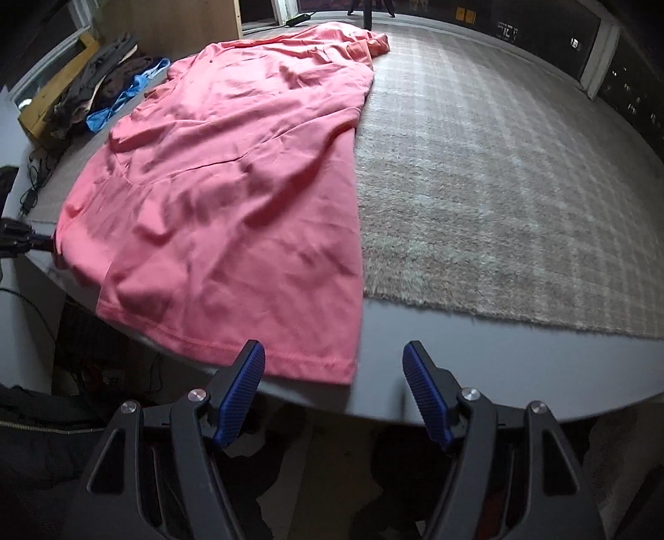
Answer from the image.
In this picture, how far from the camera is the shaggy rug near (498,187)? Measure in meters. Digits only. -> 0.199
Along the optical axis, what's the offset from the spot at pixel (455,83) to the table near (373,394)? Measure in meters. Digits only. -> -0.122
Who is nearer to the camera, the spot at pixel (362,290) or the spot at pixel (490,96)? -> spot at pixel (362,290)
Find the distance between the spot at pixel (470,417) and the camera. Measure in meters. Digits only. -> 0.064
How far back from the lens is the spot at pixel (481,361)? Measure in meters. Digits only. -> 0.151
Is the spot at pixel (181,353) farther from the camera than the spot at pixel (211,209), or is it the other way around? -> spot at pixel (211,209)
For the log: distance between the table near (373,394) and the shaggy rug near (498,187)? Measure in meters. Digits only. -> 0.219
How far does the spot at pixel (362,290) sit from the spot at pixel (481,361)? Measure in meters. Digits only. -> 0.103
